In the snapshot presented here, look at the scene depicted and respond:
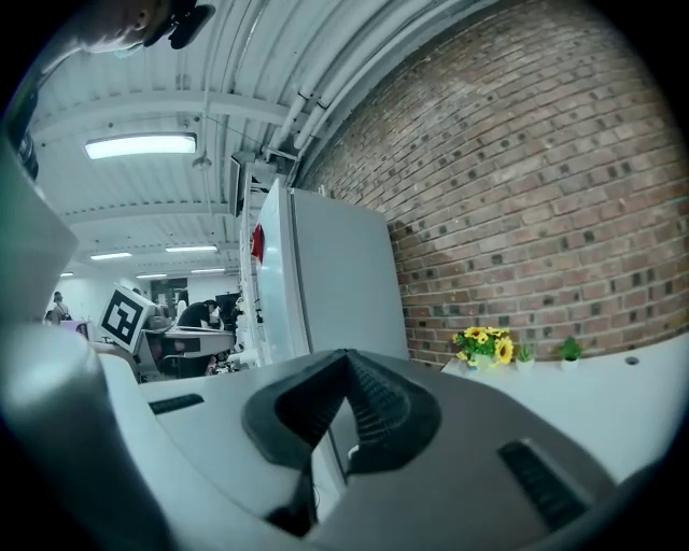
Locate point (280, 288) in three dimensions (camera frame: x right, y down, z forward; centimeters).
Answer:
(-19.1, 4.8, 45.8)

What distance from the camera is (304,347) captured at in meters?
0.43

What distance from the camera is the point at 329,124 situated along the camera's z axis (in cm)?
119.8

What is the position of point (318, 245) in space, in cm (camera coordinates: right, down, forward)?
(-9.0, -8.8, 52.9)

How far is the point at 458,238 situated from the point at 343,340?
0.60 m

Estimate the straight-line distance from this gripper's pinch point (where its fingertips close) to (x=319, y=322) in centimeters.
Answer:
39.3

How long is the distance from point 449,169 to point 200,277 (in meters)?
4.82

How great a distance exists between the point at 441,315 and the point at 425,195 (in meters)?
0.56

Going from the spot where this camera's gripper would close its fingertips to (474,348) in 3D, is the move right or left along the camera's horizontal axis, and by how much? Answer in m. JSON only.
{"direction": "right", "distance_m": 0.467}

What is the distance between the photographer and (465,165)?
0.51 metres

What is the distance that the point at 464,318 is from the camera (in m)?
0.58

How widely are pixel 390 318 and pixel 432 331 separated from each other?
0.761 ft

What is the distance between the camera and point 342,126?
1.13 meters

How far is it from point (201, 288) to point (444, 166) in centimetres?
473.3

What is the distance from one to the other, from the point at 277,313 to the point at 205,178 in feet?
8.26

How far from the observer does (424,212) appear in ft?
2.29

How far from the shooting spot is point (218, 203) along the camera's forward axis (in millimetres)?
2261

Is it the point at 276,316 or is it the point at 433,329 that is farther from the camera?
the point at 433,329

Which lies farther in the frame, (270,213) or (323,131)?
(323,131)

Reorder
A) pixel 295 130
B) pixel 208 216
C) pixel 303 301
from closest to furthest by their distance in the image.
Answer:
pixel 303 301 < pixel 295 130 < pixel 208 216

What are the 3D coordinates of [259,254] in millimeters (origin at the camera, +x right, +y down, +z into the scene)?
(-352, -75, 625)

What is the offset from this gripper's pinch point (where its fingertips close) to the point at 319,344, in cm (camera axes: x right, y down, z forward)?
(-7.2, 16.5, 35.8)

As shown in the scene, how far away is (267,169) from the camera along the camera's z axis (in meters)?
1.53

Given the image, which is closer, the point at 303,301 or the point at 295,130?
the point at 303,301

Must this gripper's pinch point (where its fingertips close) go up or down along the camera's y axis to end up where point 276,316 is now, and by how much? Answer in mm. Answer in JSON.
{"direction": "down", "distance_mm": 101}

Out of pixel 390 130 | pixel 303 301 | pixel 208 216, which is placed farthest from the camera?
pixel 208 216

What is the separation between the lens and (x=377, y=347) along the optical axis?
0.61 meters
